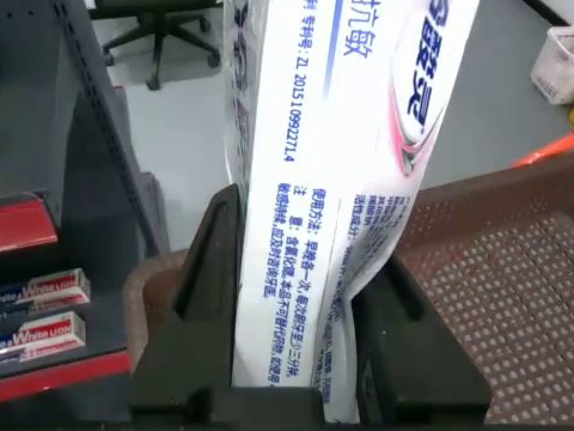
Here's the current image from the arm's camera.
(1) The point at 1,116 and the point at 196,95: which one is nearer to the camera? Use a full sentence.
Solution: The nearer to the camera, of the point at 1,116 and the point at 196,95, is the point at 1,116.
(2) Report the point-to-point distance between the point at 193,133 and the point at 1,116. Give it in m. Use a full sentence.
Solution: Taking depth into account, the point at 193,133 and the point at 1,116 are 1.59 meters apart.
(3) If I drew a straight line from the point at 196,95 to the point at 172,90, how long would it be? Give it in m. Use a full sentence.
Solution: The distance separating the point at 196,95 and the point at 172,90 is roughly 0.14 meters.
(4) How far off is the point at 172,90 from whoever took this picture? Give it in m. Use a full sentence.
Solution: From the viewpoint of this photo, the point at 172,90 is 2.08 meters away.
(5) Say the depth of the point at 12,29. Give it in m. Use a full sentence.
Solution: The range from the camera to the point at 12,29 is 0.45 meters.
